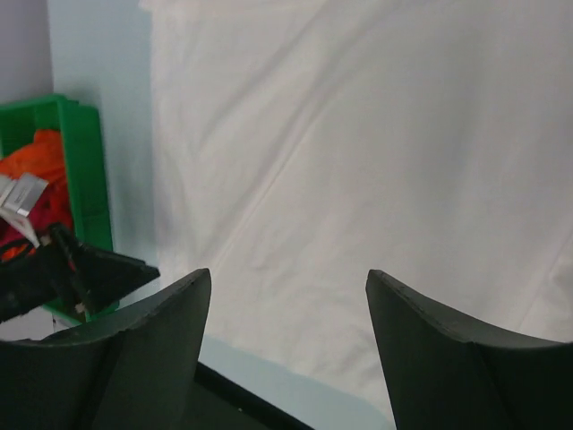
distance from the white t-shirt at pixel (358,161) to the bin at pixel (85,171) - 43.1 centimetres
the bin at pixel (85,171) observed depth - 54.8 centimetres
proximity winner the spot at pixel (424,219) vs the spot at pixel (445,378) - the spot at pixel (445,378)
less depth (the spot at pixel (531,239) vs the white t-shirt at pixel (358,161)) - the spot at pixel (531,239)
